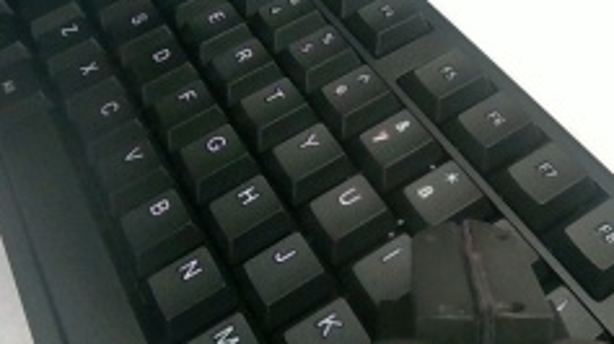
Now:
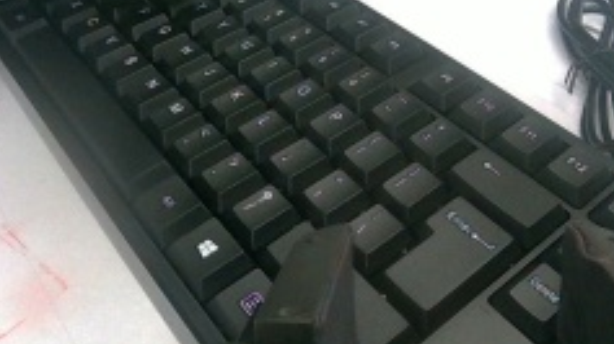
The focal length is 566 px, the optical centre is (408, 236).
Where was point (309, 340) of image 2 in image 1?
on the gripper
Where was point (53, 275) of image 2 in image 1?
out of view
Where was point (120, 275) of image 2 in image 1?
out of view
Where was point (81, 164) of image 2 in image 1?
out of view
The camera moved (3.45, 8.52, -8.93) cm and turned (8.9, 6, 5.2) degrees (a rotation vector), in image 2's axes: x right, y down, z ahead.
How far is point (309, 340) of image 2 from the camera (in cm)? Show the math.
In image 1: it moves with the camera, so can't triangulate
Estimated depth ≈ 7.3 cm
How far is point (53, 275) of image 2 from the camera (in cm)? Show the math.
In image 1: out of view, so can't triangulate
Estimated depth ≈ 17.6 cm
